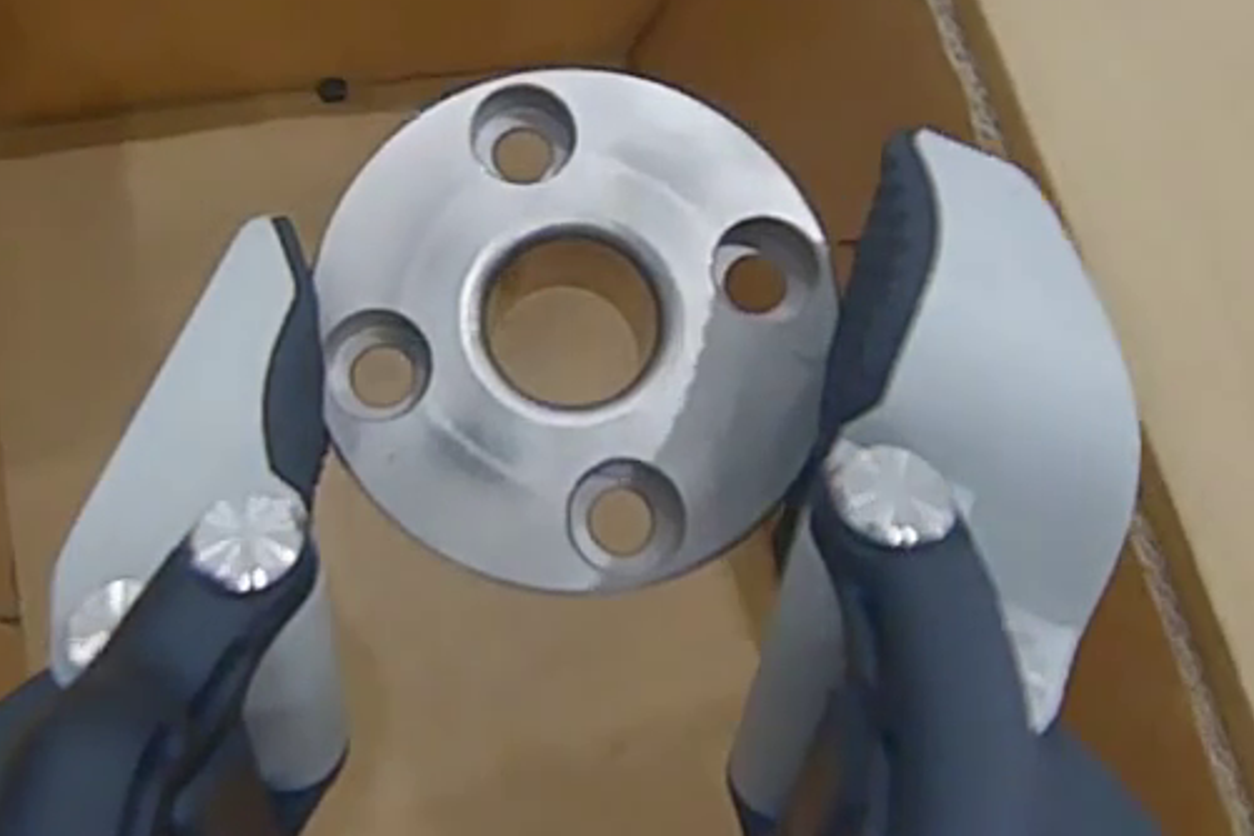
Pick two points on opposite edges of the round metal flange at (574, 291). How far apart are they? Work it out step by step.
True span ≈ 5.3 cm
Opposite edges: (574, 71), (574, 591)
Span in the image = 591 − 71 = 520 px
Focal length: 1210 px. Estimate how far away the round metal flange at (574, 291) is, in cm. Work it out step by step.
Distance = focal length × true span / span in the image = 1210 × 5.3 / 520 = 12.3 cm
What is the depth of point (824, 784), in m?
0.080
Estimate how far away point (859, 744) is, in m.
0.077
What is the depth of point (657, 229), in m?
0.124
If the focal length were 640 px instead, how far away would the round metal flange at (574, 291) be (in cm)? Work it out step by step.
Distance = focal length × true span / span in the image = 640 × 5.3 / 520 = 6.5 cm
